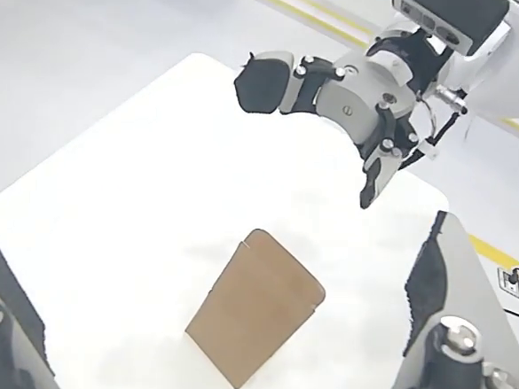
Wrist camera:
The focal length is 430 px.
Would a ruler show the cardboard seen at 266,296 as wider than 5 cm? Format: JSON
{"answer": true}
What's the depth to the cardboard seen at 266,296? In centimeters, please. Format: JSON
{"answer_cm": 35.6}
